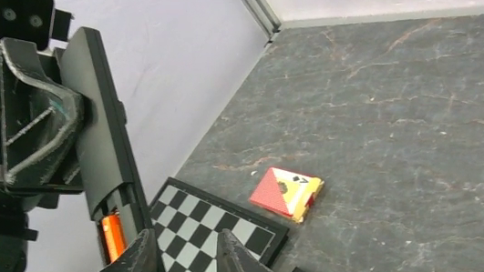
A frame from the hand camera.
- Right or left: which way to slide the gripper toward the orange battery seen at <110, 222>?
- Left
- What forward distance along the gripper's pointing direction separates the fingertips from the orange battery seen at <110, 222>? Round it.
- About 2 cm
